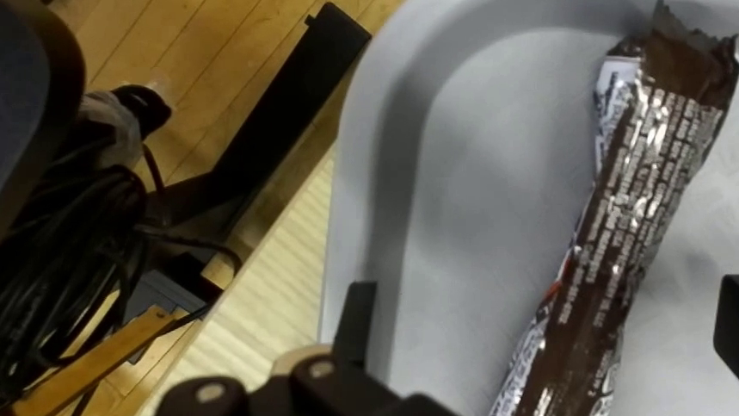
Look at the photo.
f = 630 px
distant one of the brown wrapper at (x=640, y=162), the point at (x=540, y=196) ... the point at (x=540, y=196)
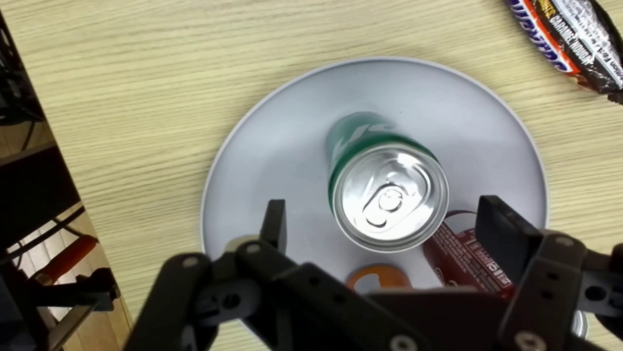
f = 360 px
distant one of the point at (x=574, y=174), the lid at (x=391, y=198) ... the point at (x=574, y=174)
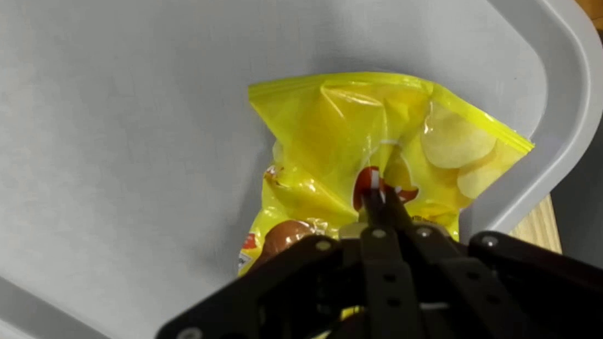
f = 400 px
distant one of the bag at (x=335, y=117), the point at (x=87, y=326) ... the point at (x=87, y=326)
